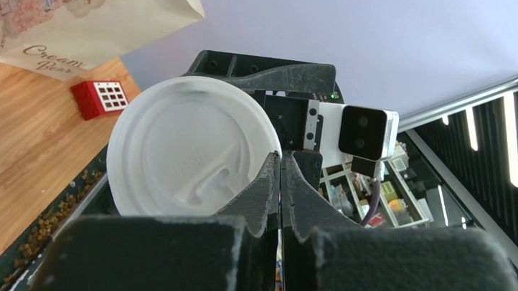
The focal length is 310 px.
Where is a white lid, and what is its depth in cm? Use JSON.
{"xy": [194, 137], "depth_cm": 15.8}
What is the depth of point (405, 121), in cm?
86.0
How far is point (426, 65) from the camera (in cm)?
80.7
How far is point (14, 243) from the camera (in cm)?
37.3
